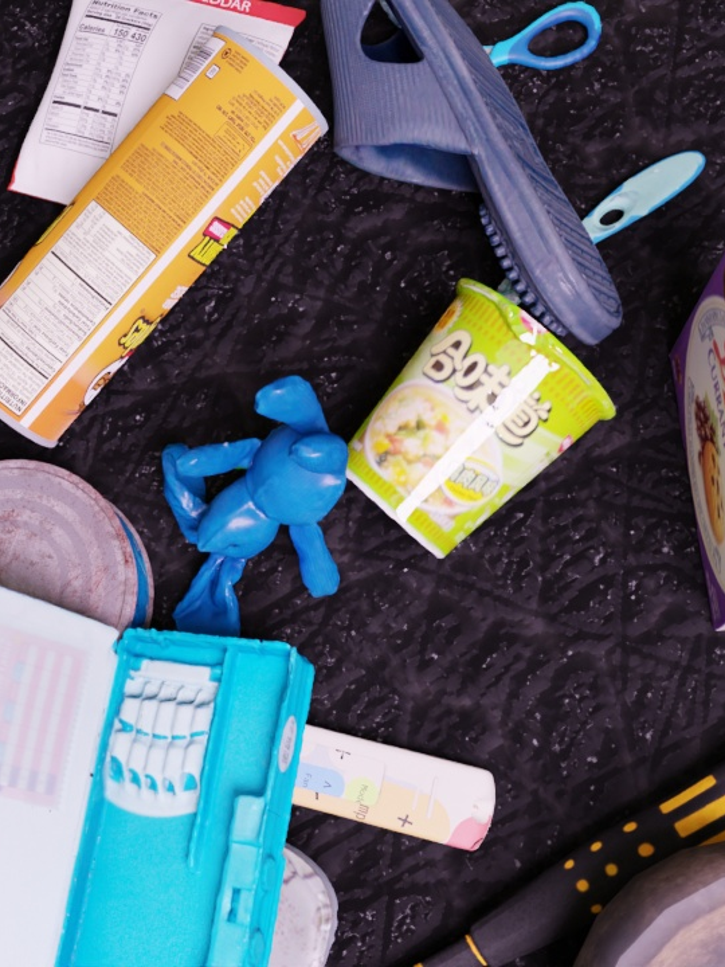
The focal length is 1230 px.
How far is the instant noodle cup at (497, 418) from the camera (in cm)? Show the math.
Endpoints: (550, 332), (386, 514)
Physical span ≈ 11.8 cm
Span in pixels = √((550 - 386)² + (514 - 332)²) = 245 px
Depth = focal length × physical span / span in pixels = 1230 × 11.8 / 245 = 59.2 cm
